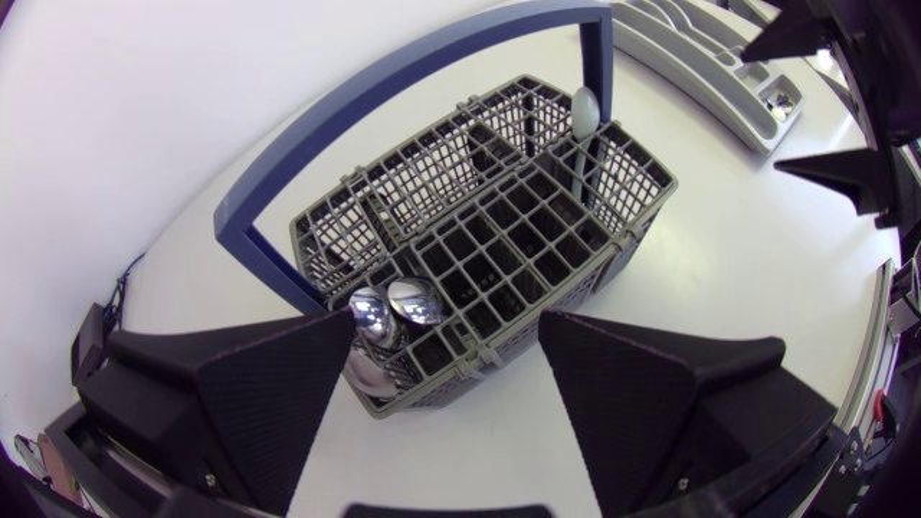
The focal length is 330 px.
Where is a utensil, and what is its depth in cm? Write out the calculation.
Position in the image: (413, 297)
Edge pixels: (389, 301), (441, 301)
Apparent size = 441 - 389 = 52 px
Physical size: about 2.6 cm
Depth = focal length * physical size / apparent size = 330 * 2.6 / 52 = 16.5 cm
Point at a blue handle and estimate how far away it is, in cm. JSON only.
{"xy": [515, 20], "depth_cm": 10.5}
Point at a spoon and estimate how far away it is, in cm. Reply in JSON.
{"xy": [586, 112], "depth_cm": 17.6}
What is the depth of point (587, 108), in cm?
17.5
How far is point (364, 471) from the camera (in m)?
0.221
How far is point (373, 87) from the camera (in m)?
0.106
